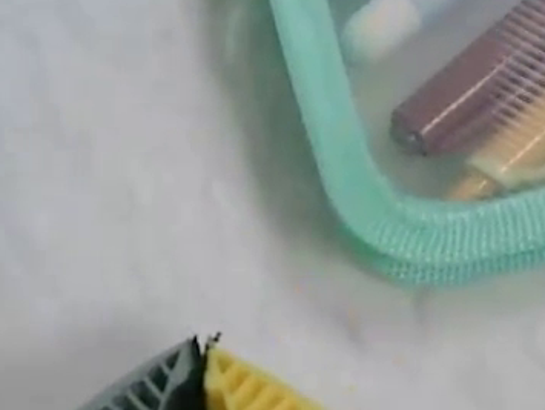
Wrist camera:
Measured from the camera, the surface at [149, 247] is 6 in away.
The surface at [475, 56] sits 6 in from the camera.
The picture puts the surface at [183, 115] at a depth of 6 in.
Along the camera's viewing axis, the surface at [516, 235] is 5 in out.
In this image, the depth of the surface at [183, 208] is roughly 6 in.
